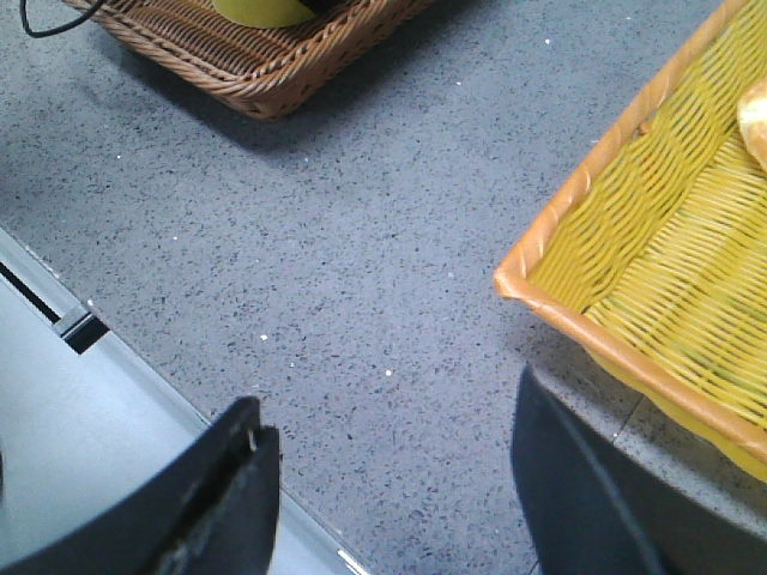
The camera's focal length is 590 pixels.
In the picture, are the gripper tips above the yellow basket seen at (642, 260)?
No.
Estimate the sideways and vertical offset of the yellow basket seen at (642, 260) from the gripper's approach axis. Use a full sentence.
The sideways and vertical offset from the gripper's axis to the yellow basket seen at (642, 260) is 14.2 cm to the right and 3.8 cm down.
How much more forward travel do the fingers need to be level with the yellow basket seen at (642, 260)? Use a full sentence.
Projected onto the approach axis, the distance from the fingertips to the yellow basket seen at (642, 260) comes to 21.6 cm.
